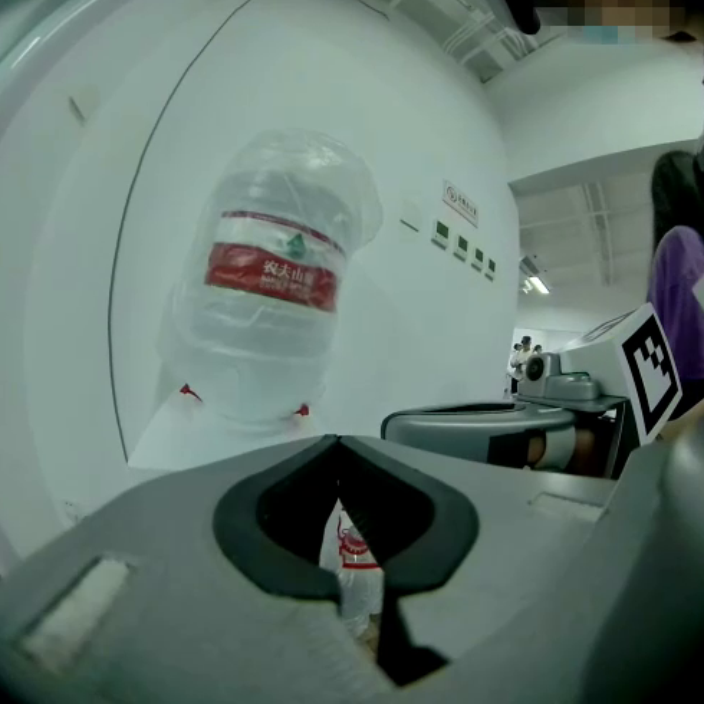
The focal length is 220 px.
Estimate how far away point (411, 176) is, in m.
0.631
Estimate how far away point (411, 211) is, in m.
0.641
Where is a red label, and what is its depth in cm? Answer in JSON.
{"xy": [249, 267], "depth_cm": 23.2}
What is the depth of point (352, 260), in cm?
56.6
